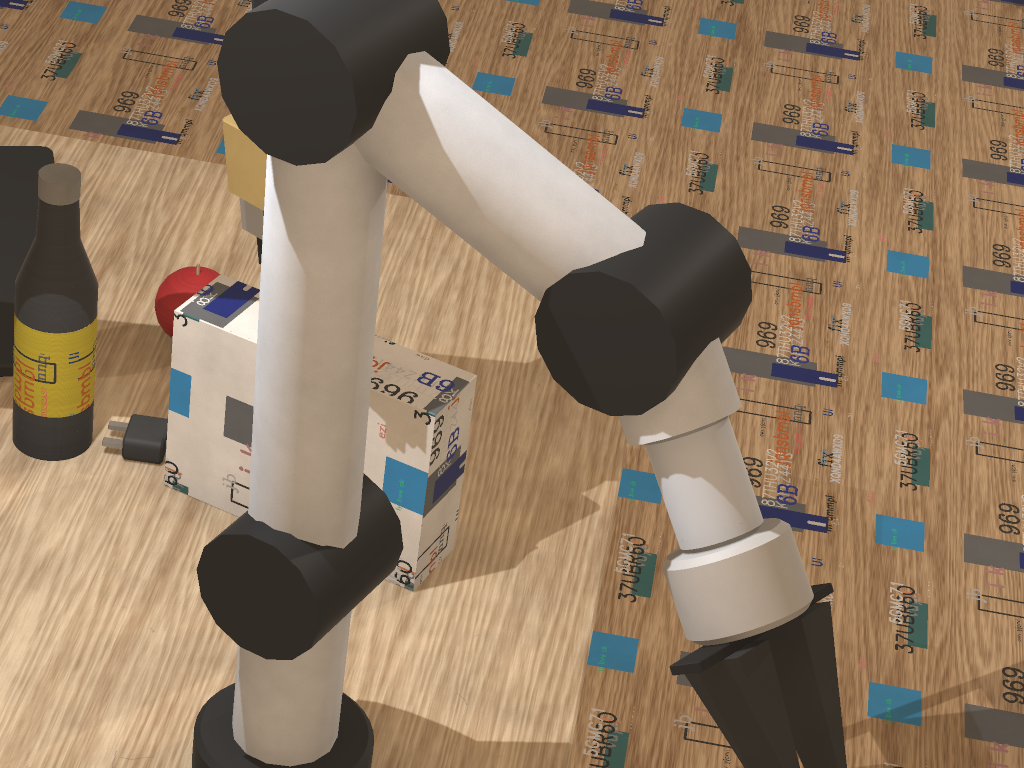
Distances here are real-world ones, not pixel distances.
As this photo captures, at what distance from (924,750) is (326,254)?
145.3cm

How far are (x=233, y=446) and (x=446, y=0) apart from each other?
7.332 feet

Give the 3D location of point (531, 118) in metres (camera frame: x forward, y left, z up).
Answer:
(3.775, -0.028, 0.380)

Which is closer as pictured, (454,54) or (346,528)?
(346,528)

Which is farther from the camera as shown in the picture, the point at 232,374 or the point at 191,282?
the point at 191,282

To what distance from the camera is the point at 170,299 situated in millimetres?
2090

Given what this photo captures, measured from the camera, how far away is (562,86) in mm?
3867

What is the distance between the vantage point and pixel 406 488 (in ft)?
6.084

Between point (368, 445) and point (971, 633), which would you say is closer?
point (368, 445)

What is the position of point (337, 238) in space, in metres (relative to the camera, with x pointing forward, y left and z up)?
(1.467, 0.097, 0.081)

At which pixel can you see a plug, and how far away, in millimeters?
(140,438), 1977 millimeters

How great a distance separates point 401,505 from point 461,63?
2100mm

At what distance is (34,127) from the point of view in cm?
358.4

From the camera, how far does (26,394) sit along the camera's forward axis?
1947 mm

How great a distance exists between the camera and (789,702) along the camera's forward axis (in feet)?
5.004

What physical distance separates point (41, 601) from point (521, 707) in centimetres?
34.3

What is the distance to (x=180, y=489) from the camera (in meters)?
1.960

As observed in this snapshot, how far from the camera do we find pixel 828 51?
4068 millimetres
